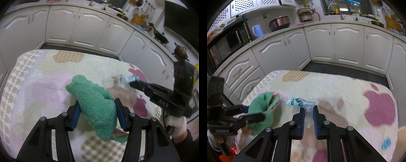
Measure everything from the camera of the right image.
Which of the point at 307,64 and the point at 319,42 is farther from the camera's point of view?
the point at 307,64

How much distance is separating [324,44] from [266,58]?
863mm

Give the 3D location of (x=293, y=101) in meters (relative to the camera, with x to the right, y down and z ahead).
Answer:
(-0.019, 0.020, 0.110)

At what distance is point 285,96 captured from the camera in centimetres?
24.1

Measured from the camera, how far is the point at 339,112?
16.2cm

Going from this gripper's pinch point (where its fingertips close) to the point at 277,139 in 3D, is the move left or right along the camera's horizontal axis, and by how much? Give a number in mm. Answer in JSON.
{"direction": "left", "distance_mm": 32}

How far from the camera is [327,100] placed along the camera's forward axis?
7.62 inches

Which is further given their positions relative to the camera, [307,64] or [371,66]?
[307,64]

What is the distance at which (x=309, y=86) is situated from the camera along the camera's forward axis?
244mm

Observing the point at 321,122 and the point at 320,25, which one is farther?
the point at 320,25

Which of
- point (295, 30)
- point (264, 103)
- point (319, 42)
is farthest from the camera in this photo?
point (319, 42)

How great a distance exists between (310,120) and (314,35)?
1.25 m

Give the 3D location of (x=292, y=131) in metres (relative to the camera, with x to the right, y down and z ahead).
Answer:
(-0.015, 0.044, 0.068)

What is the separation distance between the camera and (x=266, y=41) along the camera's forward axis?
0.60m

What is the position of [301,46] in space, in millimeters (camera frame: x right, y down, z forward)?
(-86, -664, 1076)

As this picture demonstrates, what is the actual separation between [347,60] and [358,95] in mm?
1080

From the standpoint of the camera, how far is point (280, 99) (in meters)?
0.24

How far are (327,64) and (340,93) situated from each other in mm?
1199

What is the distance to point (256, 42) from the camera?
0.50 m

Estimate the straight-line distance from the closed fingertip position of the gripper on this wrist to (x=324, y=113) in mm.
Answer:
61

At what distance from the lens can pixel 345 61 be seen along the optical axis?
1.05m

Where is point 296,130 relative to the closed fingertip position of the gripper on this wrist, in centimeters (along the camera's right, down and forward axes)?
(-1.2, 0.6, -5.9)

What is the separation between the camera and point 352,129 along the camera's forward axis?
6.2cm

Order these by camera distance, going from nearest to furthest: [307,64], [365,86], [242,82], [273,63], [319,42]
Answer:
[365,86] → [242,82] → [273,63] → [319,42] → [307,64]

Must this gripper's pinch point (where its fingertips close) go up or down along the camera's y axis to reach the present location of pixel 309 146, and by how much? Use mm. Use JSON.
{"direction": "down", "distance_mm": 79}

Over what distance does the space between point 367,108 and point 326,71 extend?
1056 millimetres

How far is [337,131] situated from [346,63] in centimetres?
124.9
